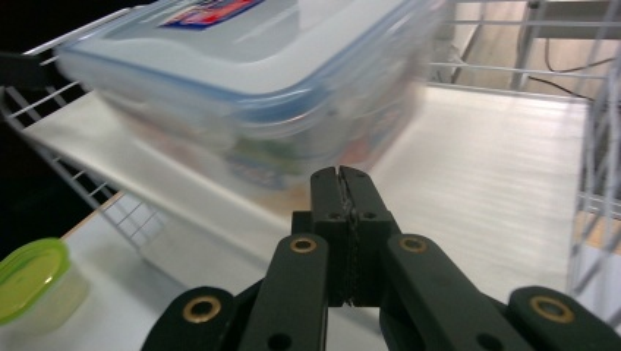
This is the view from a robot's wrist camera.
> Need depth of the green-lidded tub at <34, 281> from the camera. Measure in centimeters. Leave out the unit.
35.0
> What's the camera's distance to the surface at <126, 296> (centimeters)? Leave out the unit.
37.6
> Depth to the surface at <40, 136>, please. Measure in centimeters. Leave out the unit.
26.2
